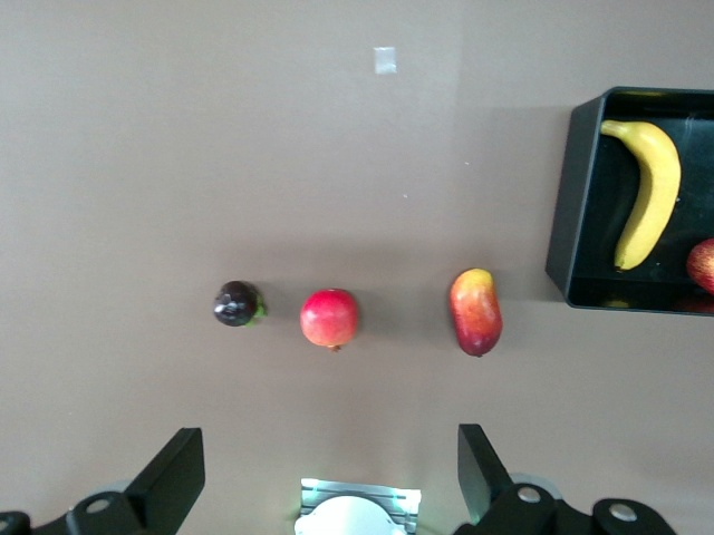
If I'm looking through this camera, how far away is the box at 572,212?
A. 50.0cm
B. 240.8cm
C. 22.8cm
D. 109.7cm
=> A.
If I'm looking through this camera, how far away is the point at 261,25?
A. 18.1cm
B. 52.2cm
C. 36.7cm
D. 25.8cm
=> B.
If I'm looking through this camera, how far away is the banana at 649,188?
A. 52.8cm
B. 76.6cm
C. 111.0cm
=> A.
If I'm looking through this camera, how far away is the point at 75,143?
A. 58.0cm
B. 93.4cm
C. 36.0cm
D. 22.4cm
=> A.
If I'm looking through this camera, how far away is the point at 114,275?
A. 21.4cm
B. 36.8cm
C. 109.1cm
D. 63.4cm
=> D.
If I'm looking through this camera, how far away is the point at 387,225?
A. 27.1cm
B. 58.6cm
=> B.
